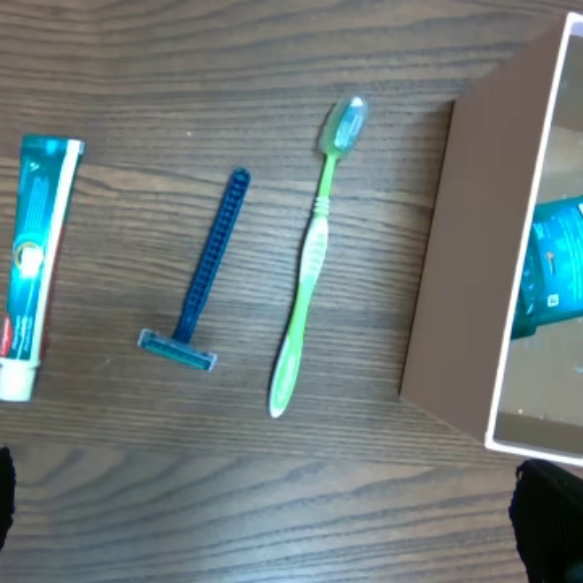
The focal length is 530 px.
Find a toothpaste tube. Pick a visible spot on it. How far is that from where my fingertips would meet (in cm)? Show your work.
Where the fingertips would meet: at (255, 478), depth ≈ 9.5 cm
Toothpaste tube: at (52, 154), depth ≈ 28.7 cm
Forward = object depth − fingertip depth = 28.7 − 9.5 = 19.2 cm
Right of the fingertips ≈ -11.3 cm
Down from the fingertips ≈ -10.9 cm
Distance = √(forward² + right² + down²) = √(19.2² + (-11.3)² + (-10.9)²) = 24.8 cm
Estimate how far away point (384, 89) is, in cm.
31.4
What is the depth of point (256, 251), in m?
0.306
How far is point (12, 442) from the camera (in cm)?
29.3
